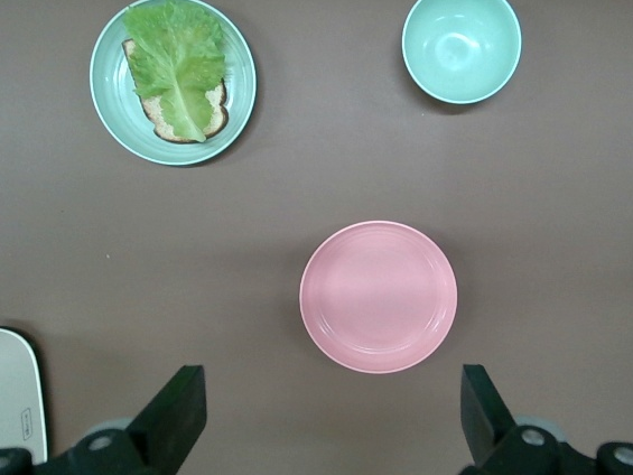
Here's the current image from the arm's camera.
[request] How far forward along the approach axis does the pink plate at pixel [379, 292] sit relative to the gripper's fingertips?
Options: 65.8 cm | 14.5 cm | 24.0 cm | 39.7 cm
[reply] 39.7 cm
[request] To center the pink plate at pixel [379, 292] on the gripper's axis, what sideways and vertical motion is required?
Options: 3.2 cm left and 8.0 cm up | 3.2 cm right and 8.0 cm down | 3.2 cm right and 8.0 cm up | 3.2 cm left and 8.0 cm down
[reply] 3.2 cm right and 8.0 cm down
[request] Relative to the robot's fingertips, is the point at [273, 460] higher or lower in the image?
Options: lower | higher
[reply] lower
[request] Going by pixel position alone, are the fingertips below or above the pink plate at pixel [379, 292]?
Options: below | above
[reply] below
